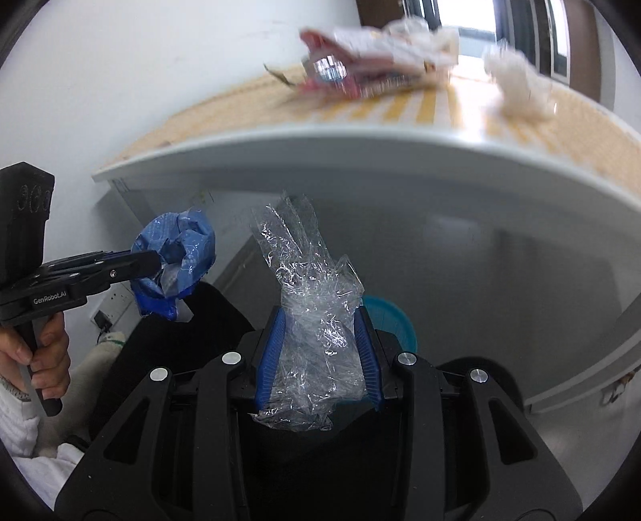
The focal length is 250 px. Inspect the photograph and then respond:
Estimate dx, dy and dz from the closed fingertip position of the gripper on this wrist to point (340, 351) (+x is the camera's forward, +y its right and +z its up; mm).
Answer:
(5, 11, -17)

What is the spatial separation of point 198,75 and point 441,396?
1.015m

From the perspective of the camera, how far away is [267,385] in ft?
0.271

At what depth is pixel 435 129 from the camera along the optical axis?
0.110 m

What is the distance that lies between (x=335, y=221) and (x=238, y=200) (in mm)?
461

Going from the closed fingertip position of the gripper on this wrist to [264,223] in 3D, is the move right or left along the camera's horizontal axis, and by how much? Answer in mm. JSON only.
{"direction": "left", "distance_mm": 44}

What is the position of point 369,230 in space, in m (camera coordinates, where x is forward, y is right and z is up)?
(1.076, 0.223, 0.125)

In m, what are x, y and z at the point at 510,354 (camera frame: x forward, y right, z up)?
(0.577, 0.619, -0.309)

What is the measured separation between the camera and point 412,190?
0.133 metres

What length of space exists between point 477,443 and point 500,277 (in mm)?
981

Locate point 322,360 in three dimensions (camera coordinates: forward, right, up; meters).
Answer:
(0.132, 0.001, -0.058)

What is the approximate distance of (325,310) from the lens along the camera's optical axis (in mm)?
147

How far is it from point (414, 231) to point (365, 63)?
935 millimetres

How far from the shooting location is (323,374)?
12.8cm

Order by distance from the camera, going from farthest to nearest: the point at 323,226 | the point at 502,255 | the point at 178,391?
the point at 323,226 → the point at 502,255 → the point at 178,391

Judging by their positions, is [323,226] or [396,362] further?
[323,226]

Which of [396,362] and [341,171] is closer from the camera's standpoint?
[396,362]

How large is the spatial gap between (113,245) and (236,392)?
2.517 feet

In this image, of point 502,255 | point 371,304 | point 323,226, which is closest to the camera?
point 371,304

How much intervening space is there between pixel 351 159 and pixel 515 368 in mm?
830

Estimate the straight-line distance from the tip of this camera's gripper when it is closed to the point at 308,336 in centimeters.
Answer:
1.4

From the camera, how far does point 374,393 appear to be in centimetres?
7.5

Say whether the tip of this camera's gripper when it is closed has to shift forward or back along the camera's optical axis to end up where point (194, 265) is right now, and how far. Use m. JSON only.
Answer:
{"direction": "forward", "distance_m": 0.031}

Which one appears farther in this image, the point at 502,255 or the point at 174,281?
the point at 502,255

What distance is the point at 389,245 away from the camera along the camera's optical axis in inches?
39.19

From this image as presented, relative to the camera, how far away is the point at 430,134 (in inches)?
4.19

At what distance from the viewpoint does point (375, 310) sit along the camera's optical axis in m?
0.596
